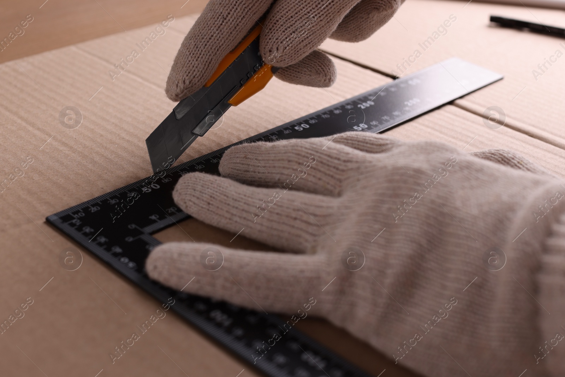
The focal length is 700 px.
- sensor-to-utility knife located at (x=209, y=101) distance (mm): 326
